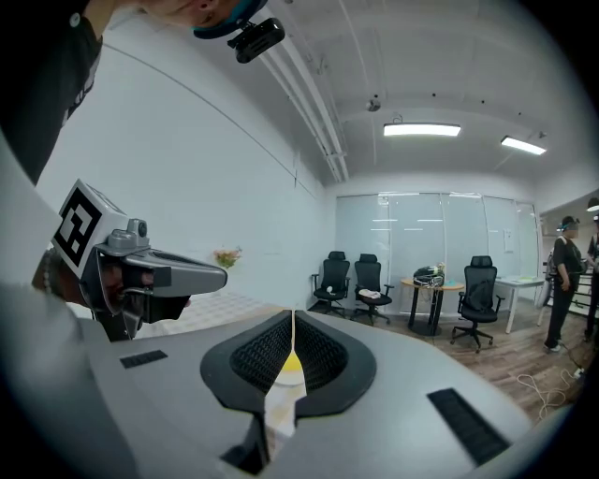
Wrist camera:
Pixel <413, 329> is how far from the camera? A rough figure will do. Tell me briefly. The z-distance from the camera to pixel <413, 329> is 153 cm.
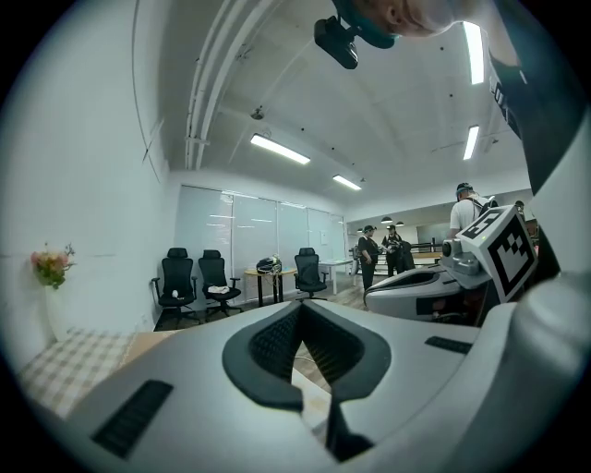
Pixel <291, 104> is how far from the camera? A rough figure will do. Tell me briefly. The z-distance from the camera to pixel <291, 104> is 199 cm.
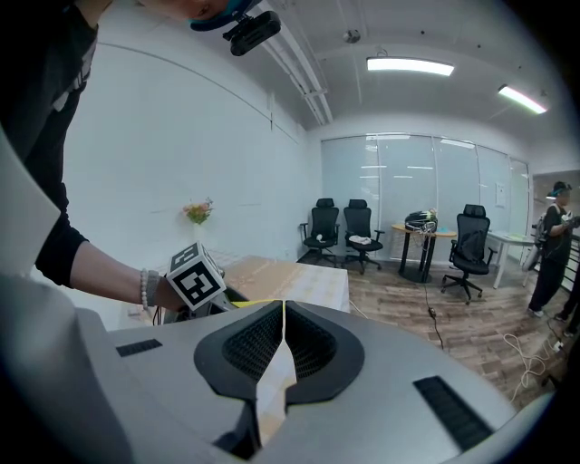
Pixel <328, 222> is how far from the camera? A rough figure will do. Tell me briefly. The z-distance from the camera to pixel <328, 222> is 240 cm.
